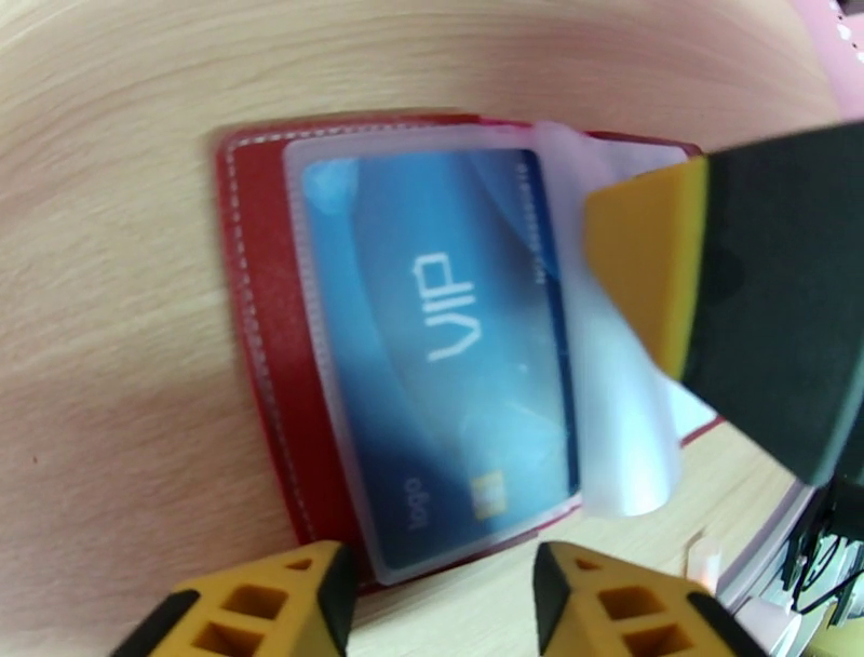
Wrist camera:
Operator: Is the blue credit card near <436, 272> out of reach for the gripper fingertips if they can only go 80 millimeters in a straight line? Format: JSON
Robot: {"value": false}
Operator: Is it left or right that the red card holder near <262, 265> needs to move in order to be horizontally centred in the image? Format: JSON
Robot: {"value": "right"}
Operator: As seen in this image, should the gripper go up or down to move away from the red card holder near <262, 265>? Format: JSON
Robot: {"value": "down"}
